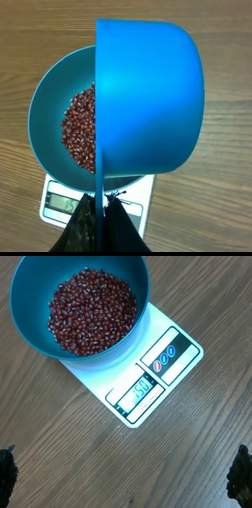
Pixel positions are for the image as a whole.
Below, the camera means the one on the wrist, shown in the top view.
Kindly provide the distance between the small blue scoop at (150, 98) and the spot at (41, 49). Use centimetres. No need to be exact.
around 38 cm
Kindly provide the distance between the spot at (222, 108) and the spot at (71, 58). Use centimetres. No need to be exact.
around 22 cm
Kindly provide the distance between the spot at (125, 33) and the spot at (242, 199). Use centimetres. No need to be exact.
around 29 cm
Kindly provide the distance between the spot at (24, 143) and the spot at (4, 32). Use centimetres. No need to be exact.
around 23 cm
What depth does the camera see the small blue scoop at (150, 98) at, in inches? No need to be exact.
around 3 in
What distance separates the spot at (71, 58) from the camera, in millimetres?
around 272 mm
